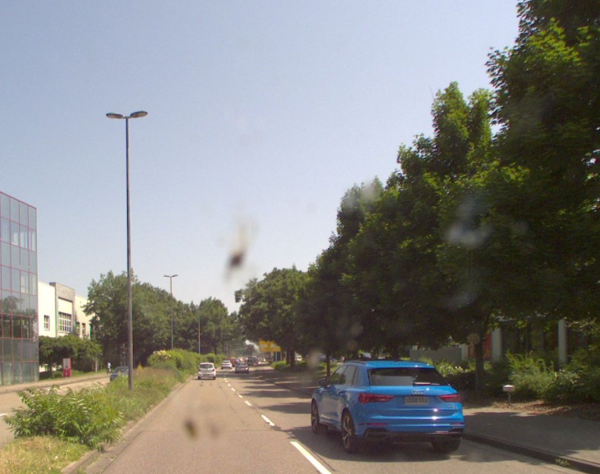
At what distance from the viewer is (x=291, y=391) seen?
99.5 feet

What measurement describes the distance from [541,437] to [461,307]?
372 inches

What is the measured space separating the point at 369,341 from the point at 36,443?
2126 centimetres

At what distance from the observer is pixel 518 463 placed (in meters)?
8.09

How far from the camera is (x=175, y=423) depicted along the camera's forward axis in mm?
13031

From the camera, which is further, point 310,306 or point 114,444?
point 310,306

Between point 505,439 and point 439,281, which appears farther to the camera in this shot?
point 439,281

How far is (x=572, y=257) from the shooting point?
12.1 meters

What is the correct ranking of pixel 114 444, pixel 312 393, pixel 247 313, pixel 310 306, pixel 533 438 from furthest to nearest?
pixel 247 313, pixel 310 306, pixel 312 393, pixel 533 438, pixel 114 444

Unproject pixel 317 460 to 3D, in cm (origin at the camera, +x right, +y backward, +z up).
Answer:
(29, -809, -347)

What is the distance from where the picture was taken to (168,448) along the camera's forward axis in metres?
8.90

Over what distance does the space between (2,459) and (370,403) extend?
5204mm

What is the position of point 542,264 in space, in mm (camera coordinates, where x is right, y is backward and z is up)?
(4968, -12426, -707)

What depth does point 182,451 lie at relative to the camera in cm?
853

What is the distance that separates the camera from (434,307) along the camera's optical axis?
20.5 meters

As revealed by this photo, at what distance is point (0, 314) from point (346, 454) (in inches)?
1816

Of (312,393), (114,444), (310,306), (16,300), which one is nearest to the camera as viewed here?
(114,444)

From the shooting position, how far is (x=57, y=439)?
24.7ft

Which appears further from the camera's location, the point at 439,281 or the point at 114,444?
the point at 439,281

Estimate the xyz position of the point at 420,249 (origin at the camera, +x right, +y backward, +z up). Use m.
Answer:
(4.32, -21.46, -0.59)

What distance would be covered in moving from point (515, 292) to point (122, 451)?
8.86 m

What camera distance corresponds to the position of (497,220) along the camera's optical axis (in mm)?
12109

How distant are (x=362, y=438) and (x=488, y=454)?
2.41 m
